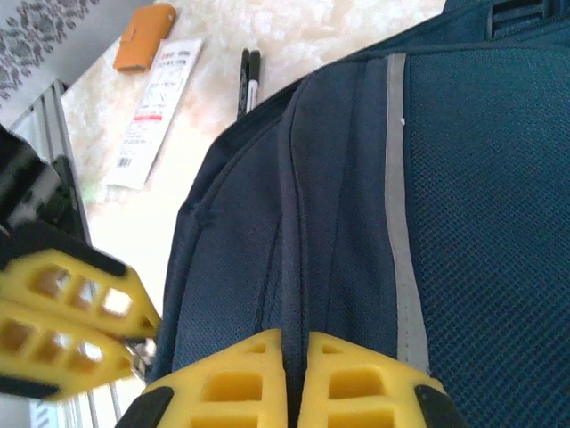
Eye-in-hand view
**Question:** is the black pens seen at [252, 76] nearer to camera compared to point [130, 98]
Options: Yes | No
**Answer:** Yes

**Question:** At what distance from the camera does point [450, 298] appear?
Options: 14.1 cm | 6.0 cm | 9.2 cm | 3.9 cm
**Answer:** 14.1 cm

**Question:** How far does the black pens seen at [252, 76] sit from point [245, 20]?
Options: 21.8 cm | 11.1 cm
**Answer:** 11.1 cm

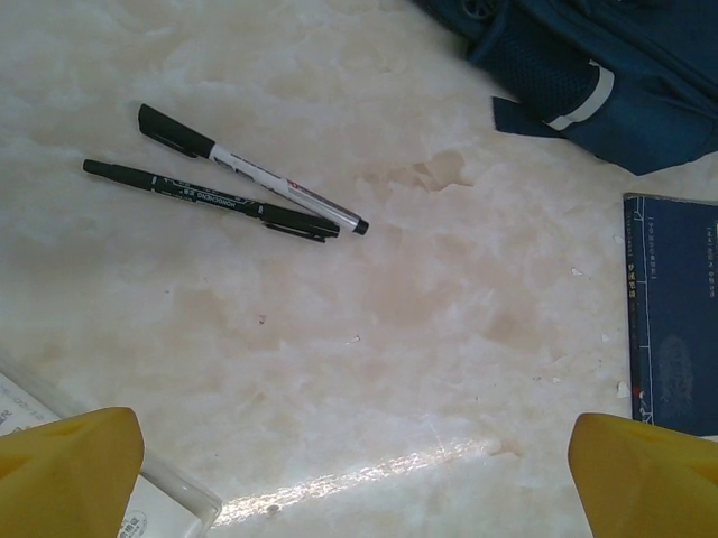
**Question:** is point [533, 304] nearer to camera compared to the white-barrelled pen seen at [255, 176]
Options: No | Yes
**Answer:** No

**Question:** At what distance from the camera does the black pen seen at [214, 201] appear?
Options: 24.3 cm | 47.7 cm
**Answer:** 24.3 cm

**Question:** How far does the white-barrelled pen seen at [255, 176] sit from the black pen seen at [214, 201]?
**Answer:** 2.8 cm.

